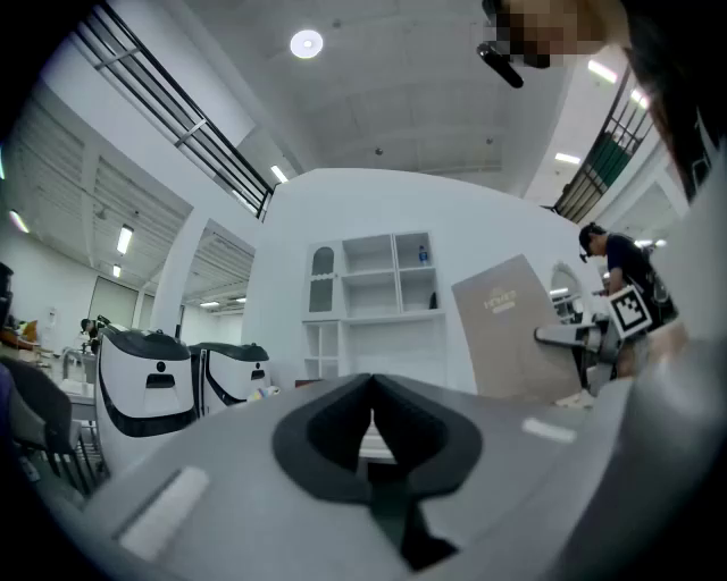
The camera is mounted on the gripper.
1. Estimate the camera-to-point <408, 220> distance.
Roughly 1.7 meters.
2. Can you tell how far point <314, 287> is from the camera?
The depth is 1.3 meters.
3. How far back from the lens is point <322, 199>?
Looks like 2.2 meters.
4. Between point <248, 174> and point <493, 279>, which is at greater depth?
That's point <248, 174>.
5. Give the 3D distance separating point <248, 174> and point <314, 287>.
2.9 meters or so.
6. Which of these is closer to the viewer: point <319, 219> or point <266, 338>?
The nearer one is point <266, 338>.
